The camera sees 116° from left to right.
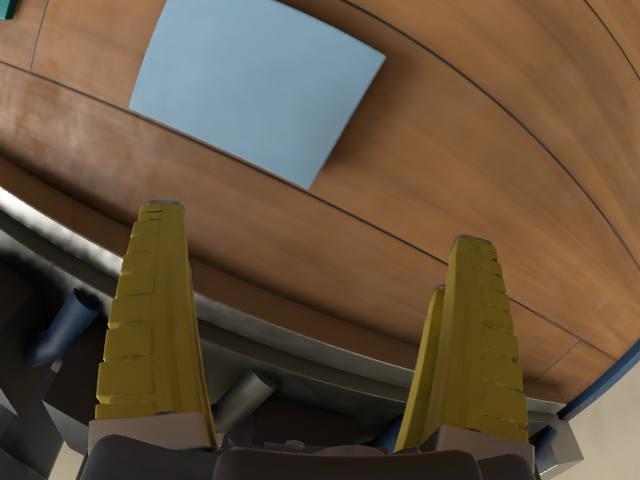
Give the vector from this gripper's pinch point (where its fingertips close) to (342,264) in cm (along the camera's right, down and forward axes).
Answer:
(2.1, 1.4, 13.1)

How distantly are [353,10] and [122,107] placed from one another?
0.189 metres

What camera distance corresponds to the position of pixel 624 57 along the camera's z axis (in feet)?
0.526

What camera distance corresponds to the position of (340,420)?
296mm

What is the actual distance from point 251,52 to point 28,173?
277 millimetres

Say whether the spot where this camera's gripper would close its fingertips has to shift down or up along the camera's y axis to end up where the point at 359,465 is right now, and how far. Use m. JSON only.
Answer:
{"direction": "down", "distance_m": 0.017}

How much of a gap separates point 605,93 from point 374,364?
346 millimetres

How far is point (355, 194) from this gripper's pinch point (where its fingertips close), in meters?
0.110

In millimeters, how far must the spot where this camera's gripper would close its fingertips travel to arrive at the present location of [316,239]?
119

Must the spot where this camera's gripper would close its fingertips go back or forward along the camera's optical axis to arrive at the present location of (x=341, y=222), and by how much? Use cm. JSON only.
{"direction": "forward", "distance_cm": 11.0}

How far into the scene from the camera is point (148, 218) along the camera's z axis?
0.112 metres

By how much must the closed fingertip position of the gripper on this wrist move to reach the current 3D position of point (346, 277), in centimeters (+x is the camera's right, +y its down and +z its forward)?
(2.5, 2.7, 13.9)

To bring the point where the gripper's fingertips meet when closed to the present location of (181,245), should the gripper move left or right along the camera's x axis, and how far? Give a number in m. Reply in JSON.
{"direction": "left", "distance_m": 0.047}

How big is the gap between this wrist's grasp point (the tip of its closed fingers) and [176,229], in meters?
0.065

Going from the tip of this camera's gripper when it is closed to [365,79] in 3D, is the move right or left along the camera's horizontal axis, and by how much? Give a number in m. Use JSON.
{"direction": "right", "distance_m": 0.028}

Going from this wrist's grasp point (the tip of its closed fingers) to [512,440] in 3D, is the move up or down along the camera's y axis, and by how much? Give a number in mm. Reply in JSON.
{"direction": "down", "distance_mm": 36}

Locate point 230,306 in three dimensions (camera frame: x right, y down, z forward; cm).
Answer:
(-7.5, 5.6, 25.5)

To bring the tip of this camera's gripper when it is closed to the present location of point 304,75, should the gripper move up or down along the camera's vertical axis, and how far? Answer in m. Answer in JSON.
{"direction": "up", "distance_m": 0.104}

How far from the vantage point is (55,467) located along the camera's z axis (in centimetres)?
125.7

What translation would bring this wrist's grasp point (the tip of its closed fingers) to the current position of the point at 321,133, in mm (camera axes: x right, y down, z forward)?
(2, -73, 40)
